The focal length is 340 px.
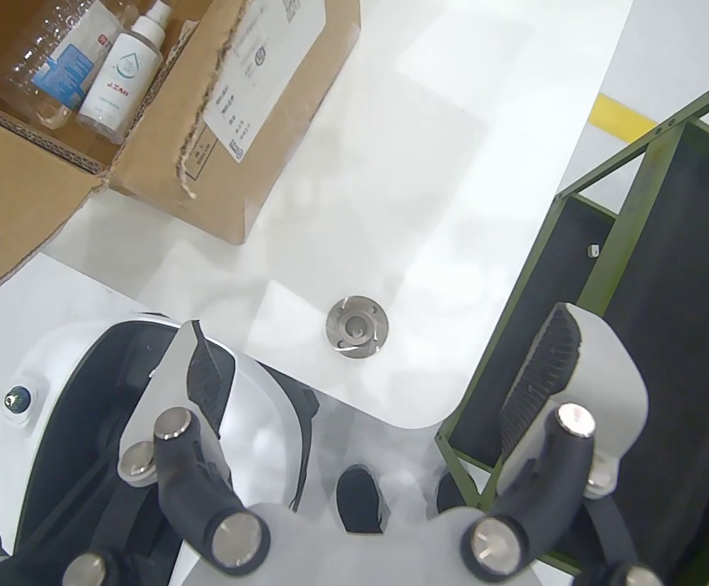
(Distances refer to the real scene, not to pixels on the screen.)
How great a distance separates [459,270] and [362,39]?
0.787 feet

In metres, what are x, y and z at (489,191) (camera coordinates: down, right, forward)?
(-0.094, 0.123, 0.314)

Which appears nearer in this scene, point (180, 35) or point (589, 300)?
point (180, 35)

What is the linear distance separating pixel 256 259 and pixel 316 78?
0.16m

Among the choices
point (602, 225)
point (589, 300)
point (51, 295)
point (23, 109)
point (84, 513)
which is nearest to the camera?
point (23, 109)

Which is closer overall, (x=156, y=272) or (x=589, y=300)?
(x=156, y=272)

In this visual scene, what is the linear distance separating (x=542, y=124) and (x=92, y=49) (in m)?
0.41

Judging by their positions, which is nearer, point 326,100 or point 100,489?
point 326,100

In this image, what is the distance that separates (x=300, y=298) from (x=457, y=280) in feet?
0.48

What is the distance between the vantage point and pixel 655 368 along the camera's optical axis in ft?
1.55

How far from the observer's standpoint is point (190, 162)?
20.9 cm

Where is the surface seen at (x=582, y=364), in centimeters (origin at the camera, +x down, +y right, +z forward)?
(1.7, 5.4, 7.6)

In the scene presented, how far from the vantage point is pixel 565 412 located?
0.07m

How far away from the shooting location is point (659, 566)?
45.3 centimetres

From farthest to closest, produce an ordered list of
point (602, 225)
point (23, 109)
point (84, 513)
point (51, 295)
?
point (51, 295)
point (602, 225)
point (84, 513)
point (23, 109)

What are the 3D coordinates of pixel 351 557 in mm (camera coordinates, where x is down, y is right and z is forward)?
(44, -1, 54)

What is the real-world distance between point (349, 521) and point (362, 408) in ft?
2.10

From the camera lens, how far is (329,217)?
323 mm

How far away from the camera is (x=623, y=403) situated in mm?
72

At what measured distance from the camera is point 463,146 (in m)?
0.32

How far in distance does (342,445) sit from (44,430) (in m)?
0.62

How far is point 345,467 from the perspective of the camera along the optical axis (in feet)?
2.92

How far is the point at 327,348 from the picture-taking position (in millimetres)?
315
